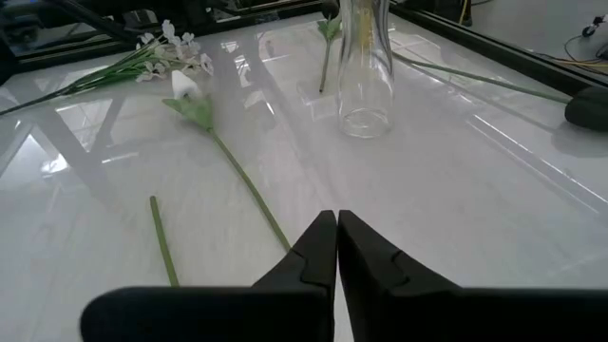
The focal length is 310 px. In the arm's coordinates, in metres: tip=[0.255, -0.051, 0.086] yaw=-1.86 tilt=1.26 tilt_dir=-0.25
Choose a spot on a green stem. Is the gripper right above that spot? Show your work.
Green stem: pixel (253, 188)
Where the gripper would land: (348, 340)
Error right in the image ≈ -0.071 m
Error up in the image ≈ 0.126 m
Image right, in the arm's axes = (cos(yaw), sin(yaw)) = (cos(-1.86), sin(-1.86)) = (-0.285, -0.958)
Image up, in the arm's axes = (-sin(yaw), cos(yaw)) = (0.958, -0.285)
Move = error right × image right + error up × image up = -0.071 × (-0.285, -0.958) + 0.126 × (0.958, -0.285) = (0.141, 0.032) m
Target = tip + move = (0.255, -0.051) + (0.141, 0.032) = (0.396, -0.019) m
Length of the move = √(0.141² + 0.032²) = 0.145 m
Lined up (within 0.02 m)? 0.145 ≥ 0.02, so no
